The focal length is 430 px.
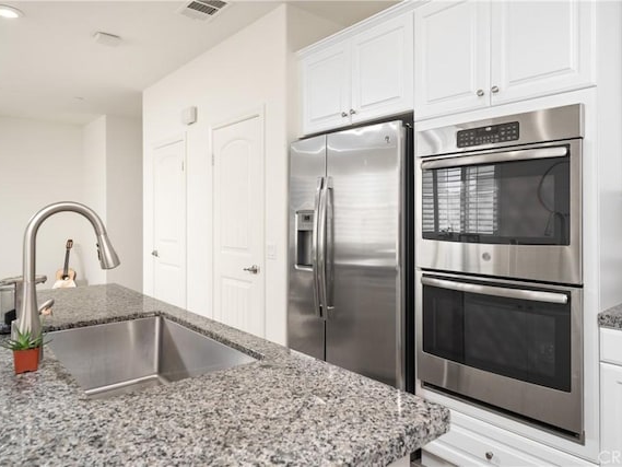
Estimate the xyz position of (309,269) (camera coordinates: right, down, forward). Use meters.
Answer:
(-0.01, 0.21, 2.58)

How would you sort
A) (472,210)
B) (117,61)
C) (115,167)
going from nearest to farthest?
(472,210)
(117,61)
(115,167)

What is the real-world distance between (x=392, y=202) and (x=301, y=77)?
3.98ft

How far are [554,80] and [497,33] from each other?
33cm

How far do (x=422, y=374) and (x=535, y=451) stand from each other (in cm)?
55

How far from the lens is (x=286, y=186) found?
2807mm

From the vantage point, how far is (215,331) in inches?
55.8

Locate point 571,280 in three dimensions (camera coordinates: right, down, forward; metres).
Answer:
(0.96, 0.17, 1.59)

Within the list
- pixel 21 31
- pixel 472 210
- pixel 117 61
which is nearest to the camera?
pixel 472 210

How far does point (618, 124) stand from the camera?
68.3 inches

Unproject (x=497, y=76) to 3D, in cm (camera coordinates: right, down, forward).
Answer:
(79, -66, 181)

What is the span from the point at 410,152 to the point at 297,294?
1.10 m

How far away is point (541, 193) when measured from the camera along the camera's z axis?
1654 mm

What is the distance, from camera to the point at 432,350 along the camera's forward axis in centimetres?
205

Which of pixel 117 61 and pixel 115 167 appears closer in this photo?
pixel 117 61

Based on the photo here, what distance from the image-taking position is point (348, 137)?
235 centimetres

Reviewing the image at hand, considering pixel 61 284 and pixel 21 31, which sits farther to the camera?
pixel 61 284

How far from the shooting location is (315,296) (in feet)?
8.25

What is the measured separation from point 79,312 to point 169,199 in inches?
107

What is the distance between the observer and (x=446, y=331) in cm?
199

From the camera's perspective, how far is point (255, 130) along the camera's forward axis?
121 inches

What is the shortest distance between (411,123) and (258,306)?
159 centimetres

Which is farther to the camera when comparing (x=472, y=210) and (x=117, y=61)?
(x=117, y=61)
